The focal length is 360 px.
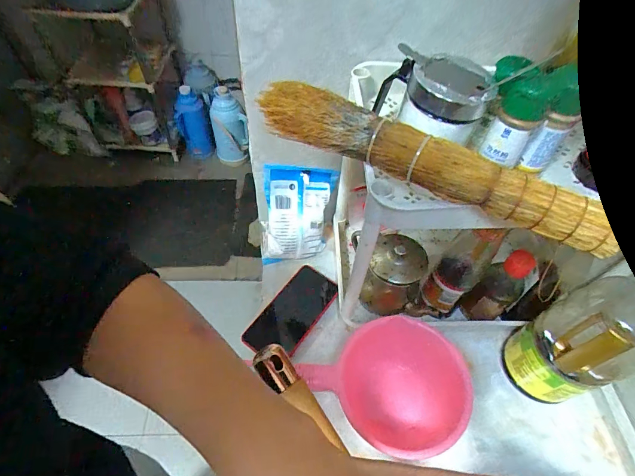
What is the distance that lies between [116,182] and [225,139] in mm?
614

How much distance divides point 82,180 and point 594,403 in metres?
2.12

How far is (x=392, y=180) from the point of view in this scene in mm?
306

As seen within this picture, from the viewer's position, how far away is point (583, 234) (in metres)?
0.26

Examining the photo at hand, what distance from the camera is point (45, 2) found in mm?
1154

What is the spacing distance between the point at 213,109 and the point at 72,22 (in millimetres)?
571

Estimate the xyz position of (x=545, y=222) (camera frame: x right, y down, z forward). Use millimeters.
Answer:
(170, -12, 267)

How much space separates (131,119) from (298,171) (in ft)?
4.56

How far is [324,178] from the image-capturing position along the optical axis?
0.58m

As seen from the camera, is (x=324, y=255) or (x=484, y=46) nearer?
(x=484, y=46)

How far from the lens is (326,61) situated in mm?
466

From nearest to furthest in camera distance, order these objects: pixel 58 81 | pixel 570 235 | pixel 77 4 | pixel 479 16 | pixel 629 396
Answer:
pixel 570 235 → pixel 479 16 → pixel 629 396 → pixel 77 4 → pixel 58 81

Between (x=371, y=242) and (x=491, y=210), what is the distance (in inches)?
4.76

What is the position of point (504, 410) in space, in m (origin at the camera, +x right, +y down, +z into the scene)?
(0.259, 0.239, 0.495)

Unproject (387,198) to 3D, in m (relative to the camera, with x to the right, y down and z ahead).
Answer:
(0.060, -0.033, 0.305)

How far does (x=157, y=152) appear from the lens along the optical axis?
177.7cm

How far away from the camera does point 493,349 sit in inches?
21.39

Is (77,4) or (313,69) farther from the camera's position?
(77,4)

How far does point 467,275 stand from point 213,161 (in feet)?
5.25

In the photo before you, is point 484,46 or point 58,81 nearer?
point 484,46

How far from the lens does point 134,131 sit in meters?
1.67

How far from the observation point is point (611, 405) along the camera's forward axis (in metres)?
0.48

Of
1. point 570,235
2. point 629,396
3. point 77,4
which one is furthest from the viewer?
point 77,4
